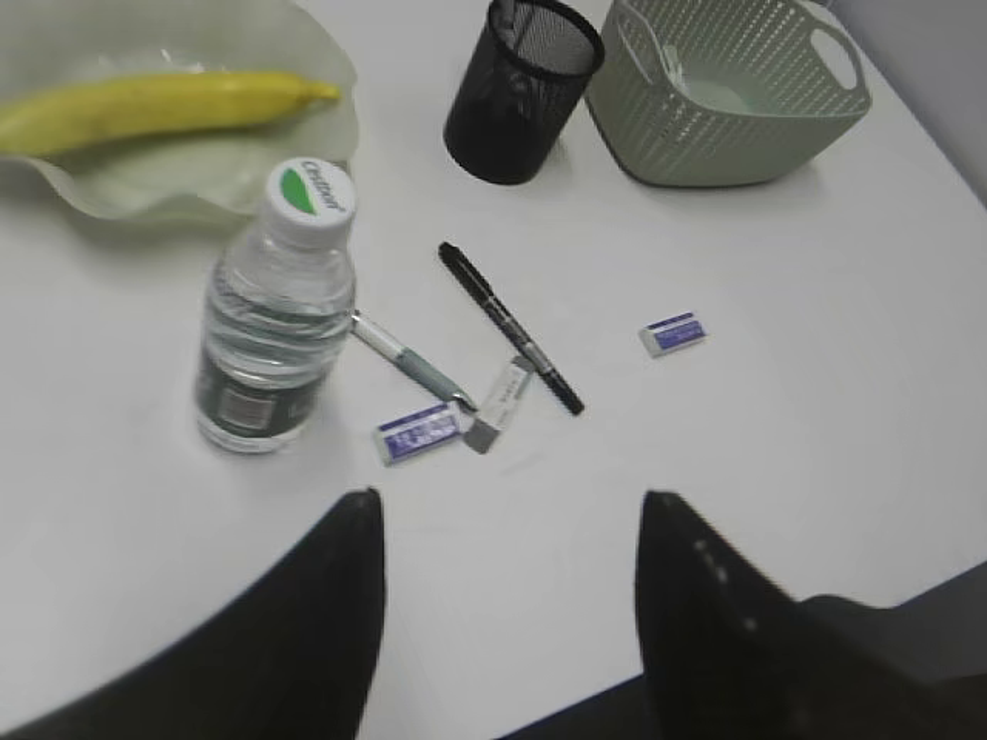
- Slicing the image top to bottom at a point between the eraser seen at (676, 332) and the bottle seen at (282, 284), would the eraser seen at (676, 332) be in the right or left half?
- Right.
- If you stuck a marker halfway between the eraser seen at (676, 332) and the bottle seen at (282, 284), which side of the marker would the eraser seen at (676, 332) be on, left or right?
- Right.
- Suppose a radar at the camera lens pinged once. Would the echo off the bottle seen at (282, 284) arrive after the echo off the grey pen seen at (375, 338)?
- No.
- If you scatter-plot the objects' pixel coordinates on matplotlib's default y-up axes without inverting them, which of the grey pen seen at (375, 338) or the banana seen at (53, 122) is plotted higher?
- The grey pen.
